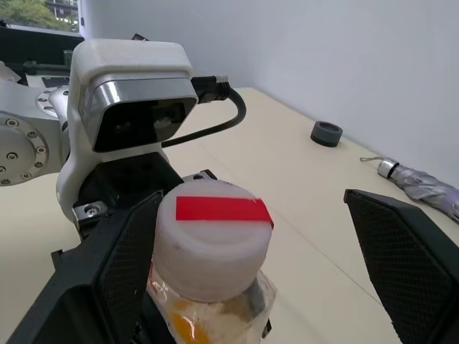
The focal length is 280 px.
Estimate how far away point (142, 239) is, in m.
0.080
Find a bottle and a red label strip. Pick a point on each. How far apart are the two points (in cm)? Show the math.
Bottle: pixel (208, 287), depth ≈ 9.2 cm
Red label strip: pixel (193, 208), depth ≈ 9.8 cm
Gap across the image ≈ 2.6 cm
Depth gap = 9.8 - 9.2 = 0.6 cm
Distance = sqrt(gap across the image^2 + depth gap^2) = sqrt(2.6^2 + 0.6^2) = 2.7 cm
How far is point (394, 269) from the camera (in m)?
0.074
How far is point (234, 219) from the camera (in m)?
0.097
